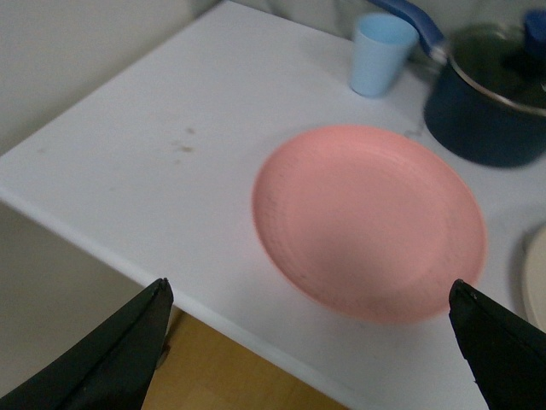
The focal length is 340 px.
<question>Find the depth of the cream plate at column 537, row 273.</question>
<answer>33.3 cm</answer>
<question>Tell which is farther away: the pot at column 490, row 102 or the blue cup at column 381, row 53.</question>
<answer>The blue cup</answer>
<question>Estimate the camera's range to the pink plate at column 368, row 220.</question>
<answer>36.5 cm</answer>
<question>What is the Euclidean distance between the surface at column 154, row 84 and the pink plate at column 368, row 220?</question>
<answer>36.0 cm</answer>
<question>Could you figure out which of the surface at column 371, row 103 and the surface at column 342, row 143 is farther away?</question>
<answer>The surface at column 371, row 103</answer>
